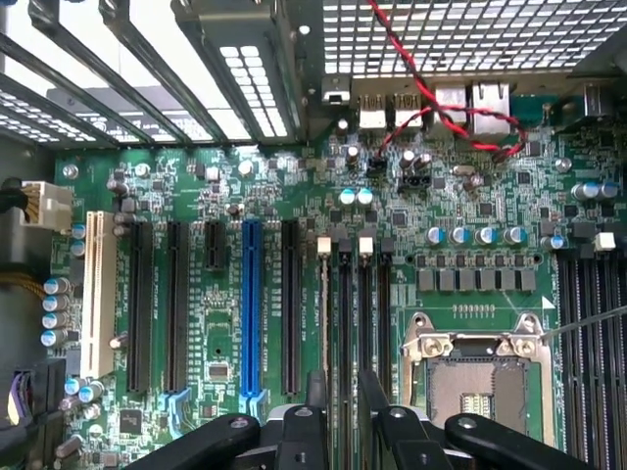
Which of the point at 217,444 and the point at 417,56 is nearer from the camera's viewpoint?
the point at 217,444

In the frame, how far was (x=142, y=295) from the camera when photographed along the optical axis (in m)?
0.207

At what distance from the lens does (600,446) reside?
192mm

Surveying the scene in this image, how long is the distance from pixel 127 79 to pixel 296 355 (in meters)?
0.147

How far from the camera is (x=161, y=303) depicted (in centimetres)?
20.9

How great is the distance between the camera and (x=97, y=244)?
0.199 metres

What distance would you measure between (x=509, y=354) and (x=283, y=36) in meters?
0.184

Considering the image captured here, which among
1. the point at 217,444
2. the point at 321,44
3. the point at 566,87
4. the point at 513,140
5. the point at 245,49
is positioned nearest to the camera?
the point at 217,444

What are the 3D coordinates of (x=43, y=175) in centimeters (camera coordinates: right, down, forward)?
(-15.2, -3.6, 21.5)

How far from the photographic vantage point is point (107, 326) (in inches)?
7.93

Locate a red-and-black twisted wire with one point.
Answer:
(441, 109)

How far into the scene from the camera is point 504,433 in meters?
0.089

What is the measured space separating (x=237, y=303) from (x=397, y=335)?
8.7 cm

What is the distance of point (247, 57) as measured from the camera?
0.124 meters

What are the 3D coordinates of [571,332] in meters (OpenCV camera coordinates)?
(0.132, 0.048, 0.195)

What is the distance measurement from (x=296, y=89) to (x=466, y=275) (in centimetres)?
12.4

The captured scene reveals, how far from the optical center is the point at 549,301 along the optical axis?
199mm

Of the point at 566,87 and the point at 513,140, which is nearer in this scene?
the point at 566,87
